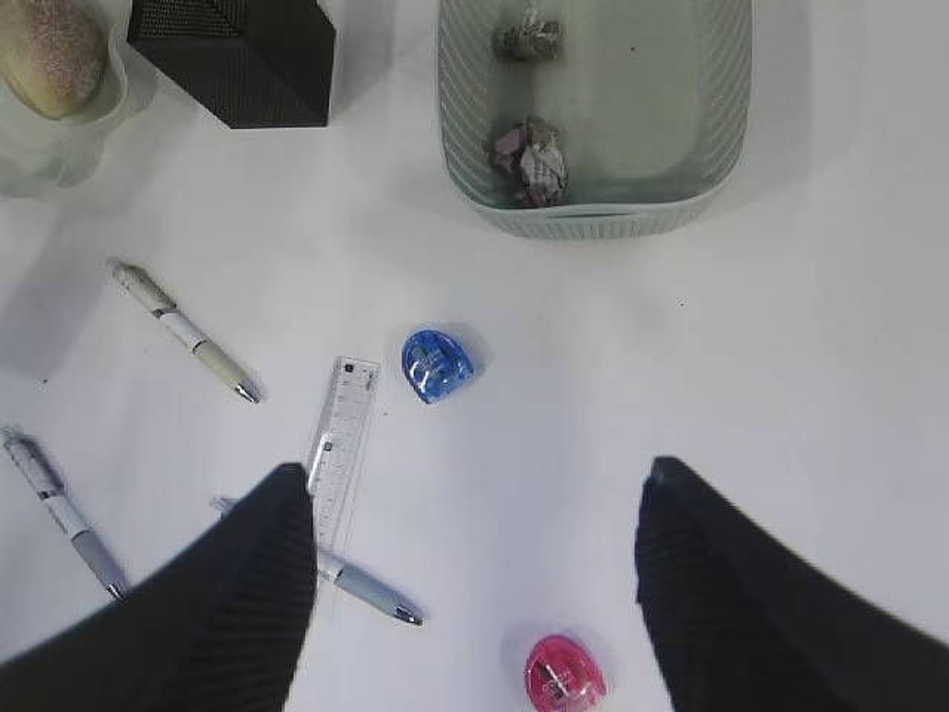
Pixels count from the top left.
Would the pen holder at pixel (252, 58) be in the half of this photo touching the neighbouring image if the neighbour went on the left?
Yes.
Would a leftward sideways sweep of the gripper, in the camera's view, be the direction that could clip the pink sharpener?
No.
